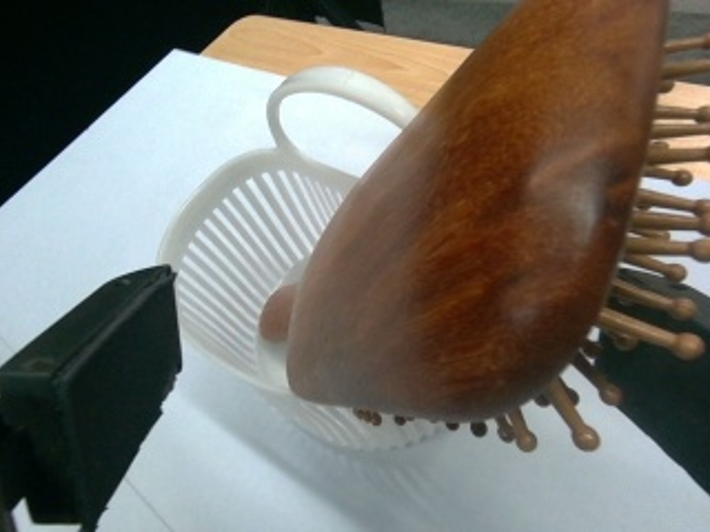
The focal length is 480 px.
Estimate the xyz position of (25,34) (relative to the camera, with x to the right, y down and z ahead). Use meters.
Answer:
(-0.650, -0.458, 0.927)

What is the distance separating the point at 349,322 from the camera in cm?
9.6

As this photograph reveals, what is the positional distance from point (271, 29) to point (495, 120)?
51.1cm

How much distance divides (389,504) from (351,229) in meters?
0.154

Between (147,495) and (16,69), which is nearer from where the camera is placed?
(147,495)

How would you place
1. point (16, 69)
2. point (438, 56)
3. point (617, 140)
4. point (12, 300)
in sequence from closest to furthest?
point (617, 140) → point (12, 300) → point (438, 56) → point (16, 69)

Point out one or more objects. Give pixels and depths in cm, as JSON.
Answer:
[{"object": "hairbrush", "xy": [473, 222], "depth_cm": 6.1}, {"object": "basket", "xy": [240, 253], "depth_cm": 24.5}]

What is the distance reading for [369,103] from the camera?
0.510 ft

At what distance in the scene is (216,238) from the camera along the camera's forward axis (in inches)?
9.14

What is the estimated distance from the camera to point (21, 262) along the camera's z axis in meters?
0.372

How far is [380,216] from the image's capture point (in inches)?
3.81

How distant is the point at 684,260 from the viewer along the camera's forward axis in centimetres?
24.6

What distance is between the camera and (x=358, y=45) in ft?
1.475

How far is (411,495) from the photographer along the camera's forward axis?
0.216m

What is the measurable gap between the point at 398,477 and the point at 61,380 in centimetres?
19.1

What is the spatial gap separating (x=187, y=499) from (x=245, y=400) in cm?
5.5

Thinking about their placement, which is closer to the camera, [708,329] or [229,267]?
[708,329]

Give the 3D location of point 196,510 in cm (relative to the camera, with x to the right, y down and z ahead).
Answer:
(-7.8, 12.1, 23.5)
